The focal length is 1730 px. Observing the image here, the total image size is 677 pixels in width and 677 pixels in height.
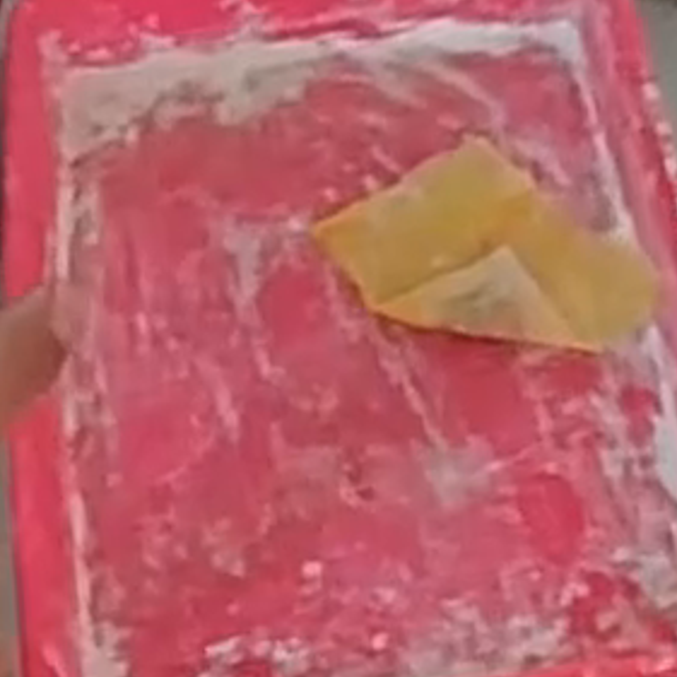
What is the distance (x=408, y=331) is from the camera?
2.423ft

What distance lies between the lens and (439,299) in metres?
0.74

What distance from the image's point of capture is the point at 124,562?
0.68 meters

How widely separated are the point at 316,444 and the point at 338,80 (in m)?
0.20

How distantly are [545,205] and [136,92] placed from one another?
197mm

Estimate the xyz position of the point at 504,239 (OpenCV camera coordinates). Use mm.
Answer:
(72, -43, 759)

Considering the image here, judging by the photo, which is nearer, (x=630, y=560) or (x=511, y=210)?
(x=630, y=560)

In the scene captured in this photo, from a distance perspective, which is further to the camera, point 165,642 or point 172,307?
point 172,307

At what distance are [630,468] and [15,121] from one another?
0.994ft

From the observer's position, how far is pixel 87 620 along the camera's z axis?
66.3 centimetres

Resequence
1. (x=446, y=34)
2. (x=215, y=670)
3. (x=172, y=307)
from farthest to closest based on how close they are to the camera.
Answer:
(x=446, y=34) > (x=172, y=307) > (x=215, y=670)

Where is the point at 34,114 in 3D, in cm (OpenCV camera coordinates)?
(-13.3, -9.8, 76.1)

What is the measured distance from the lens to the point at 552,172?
773 millimetres

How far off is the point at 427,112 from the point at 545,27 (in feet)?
0.23

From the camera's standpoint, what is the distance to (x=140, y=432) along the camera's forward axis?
712mm

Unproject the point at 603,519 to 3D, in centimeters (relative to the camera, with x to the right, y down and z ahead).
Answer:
(10.5, 7.1, 68.5)

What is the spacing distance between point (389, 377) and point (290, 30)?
0.19 meters

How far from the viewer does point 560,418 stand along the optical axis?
0.71 metres

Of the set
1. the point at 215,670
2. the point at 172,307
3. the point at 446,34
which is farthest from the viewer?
the point at 446,34

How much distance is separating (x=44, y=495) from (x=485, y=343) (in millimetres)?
197

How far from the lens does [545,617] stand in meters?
0.66

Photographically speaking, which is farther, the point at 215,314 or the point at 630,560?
the point at 215,314

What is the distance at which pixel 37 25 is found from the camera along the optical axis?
2.557ft
